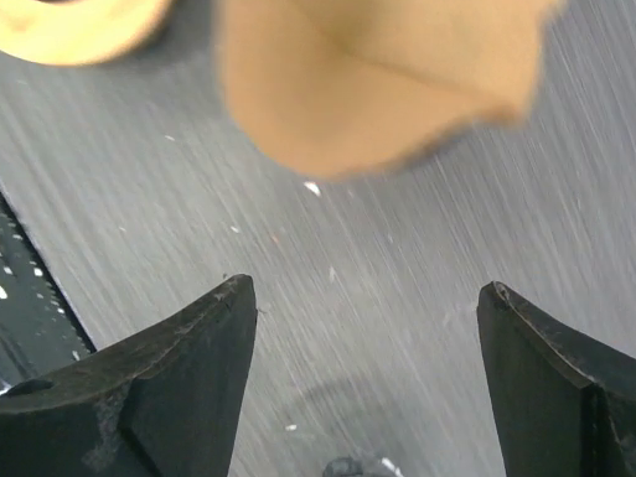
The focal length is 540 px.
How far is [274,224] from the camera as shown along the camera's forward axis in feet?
1.293

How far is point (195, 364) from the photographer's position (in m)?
0.105

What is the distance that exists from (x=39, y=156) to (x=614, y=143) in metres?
0.416

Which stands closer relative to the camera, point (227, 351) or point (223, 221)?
point (227, 351)

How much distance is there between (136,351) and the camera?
98 millimetres

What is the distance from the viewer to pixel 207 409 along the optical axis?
0.368ft

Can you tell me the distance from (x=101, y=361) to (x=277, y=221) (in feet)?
0.992

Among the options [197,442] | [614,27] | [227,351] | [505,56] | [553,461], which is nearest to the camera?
[553,461]

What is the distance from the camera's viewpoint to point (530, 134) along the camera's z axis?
385 mm

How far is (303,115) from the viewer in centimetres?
17.8

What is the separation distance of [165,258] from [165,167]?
0.064 metres

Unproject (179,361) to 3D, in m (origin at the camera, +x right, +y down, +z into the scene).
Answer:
(-0.024, 0.021, 0.096)

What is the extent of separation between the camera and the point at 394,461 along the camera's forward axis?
0.425 metres

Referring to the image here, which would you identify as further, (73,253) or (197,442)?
(73,253)

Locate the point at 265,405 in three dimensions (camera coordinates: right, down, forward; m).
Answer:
(-0.038, 0.127, 0.416)

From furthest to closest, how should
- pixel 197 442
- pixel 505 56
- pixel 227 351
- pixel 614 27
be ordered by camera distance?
pixel 614 27 → pixel 505 56 → pixel 227 351 → pixel 197 442

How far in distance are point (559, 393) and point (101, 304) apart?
37.3 centimetres

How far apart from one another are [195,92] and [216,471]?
306 mm

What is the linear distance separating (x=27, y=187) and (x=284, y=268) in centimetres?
18.3

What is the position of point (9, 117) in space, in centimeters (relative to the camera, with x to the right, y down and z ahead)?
(-20.5, -8.2, 38.0)

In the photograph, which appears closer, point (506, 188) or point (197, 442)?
point (197, 442)

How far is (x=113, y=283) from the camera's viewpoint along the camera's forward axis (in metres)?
0.399

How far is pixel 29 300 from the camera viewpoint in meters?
0.399
